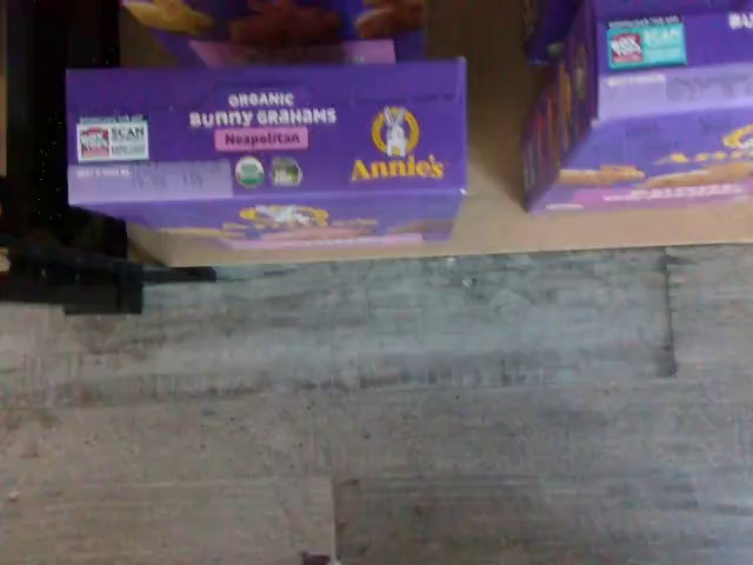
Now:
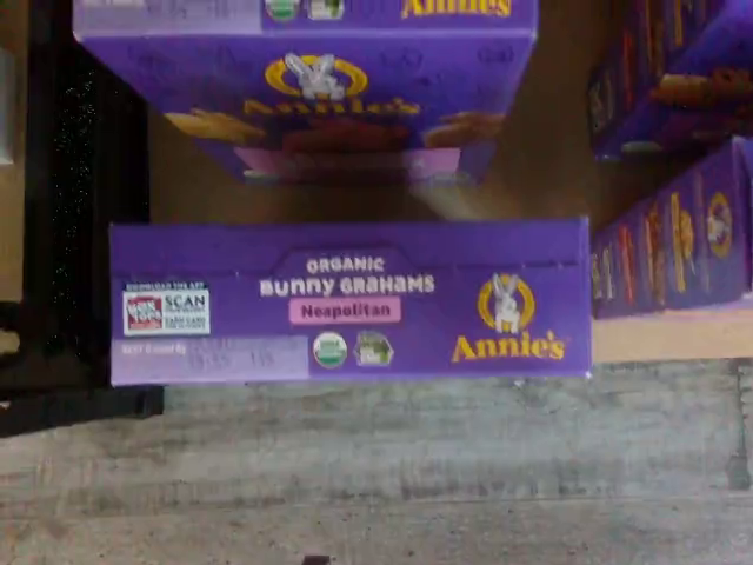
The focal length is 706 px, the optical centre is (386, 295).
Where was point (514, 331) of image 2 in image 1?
[402, 154]
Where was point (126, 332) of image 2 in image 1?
[79, 159]
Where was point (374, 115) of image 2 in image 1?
[309, 1]
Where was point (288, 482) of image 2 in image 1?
[257, 374]
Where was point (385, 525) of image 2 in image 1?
[344, 411]
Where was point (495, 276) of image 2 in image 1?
[387, 108]
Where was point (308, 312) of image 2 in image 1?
[231, 140]
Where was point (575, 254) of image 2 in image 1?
[454, 90]
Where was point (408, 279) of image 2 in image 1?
[314, 112]
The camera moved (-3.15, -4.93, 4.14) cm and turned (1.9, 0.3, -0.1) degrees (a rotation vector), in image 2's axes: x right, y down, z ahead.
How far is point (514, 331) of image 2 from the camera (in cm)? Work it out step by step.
Same point in image 1: (402, 154)
Lens distortion: small
With the camera's turn undone = (402, 154) rotated by (-1.9, -0.3, 0.1) degrees = (398, 178)
Shift in y = 178 - 331 = -153 px
Pixels from centre = 178 - 295 = -117 px
Depth = (focal length * move down - pixels from centre * move ahead) / shift = (706 * (-4.93) - (-117) * 4.14) / (-153) = (-3480.58 - (-484.38)) / (-153) = -2996.2 / (-153) = 19.6 cm
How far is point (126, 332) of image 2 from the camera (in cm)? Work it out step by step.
Same point in image 1: (79, 159)
Lens distortion: small
With the camera's turn undone = (79, 159) rotated by (-1.9, -0.3, 0.1) degrees = (77, 182)
Shift in y = 182 - 332 = -150 px
Pixels from centre = 182 - 295 = -113 px
Depth = (focal length * move down - pixels from centre * move ahead) / shift = (706 * (-4.93) - (-113) * 4.14) / (-150) = (-3480.58 - (-467.82)) / (-150) = -3012.76 / (-150) = 20.1 cm
